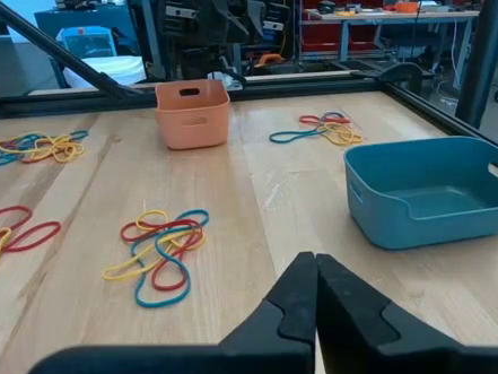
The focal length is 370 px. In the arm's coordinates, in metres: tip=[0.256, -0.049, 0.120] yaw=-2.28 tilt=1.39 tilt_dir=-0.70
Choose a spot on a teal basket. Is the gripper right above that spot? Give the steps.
Teal basket: pixel (428, 197)
Where the gripper would land: below the picture
Error right in the picture ≈ 0.136 m
Error up in the picture ≈ 0.254 m
Picture right, in the arm's axes = (cos(yaw), sin(yaw)) = (cos(-2.28), sin(-2.28)) = (-0.651, -0.759)
Picture up, in the arm's axes = (-sin(yaw), cos(yaw)) = (0.759, -0.651)
Move = error right × picture right + error up × picture up = 0.136 × (-0.651, -0.759) + 0.254 × (0.759, -0.651) = (0.104, -0.269) m
New position = tip + move = (0.256, -0.049) + (0.104, -0.269) = (0.360, -0.318) m
Distance to move = √(0.104² + (-0.269)²) = 0.288 m
Lined up (within 0.02 m)? 0.288 ≥ 0.02, so no
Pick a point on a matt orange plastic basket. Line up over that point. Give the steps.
Matt orange plastic basket: pixel (192, 111)
Where the gripper would land: below the picture
Error right in the picture ≈ -0.132 m
Error up in the picture ≈ 0.383 m
Picture right, in the arm's axes = (cos(yaw), sin(yaw)) = (cos(-2.28), sin(-2.28)) = (-0.651, -0.759)
Picture up, in the arm's axes = (-sin(yaw), cos(yaw)) = (0.759, -0.651)
Move = error right × picture right + error up × picture up = -0.132 × (-0.651, -0.759) + 0.383 × (0.759, -0.651) = (0.377, -0.149) m
New position = tip + move = (0.256, -0.049) + (0.377, -0.149) = (0.633, -0.198) m
Distance to move = √(0.377² + (-0.149)²) = 0.405 m
Already lined up (within 0.02 m)? 0.405 ≥ 0.02, so no
